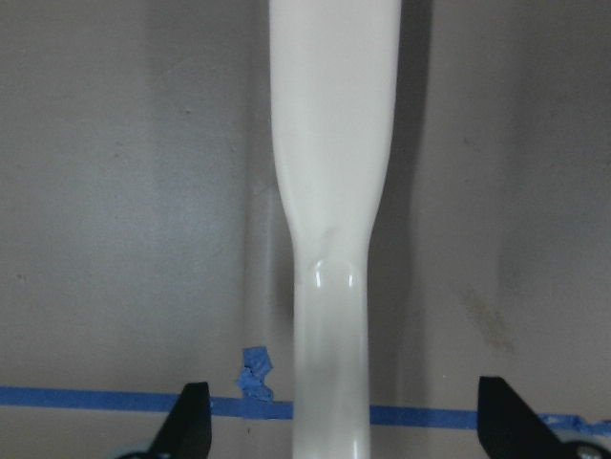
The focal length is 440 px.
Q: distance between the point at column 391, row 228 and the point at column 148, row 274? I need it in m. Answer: Approximately 0.113 m.
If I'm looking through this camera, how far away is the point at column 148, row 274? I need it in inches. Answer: Approximately 8.0 in.
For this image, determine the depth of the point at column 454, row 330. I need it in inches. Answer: Approximately 8.1 in.
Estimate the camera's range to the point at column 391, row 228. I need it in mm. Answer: Approximately 198 mm.
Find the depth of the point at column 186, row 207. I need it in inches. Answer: Approximately 7.8 in.
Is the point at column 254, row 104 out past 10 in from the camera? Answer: No.
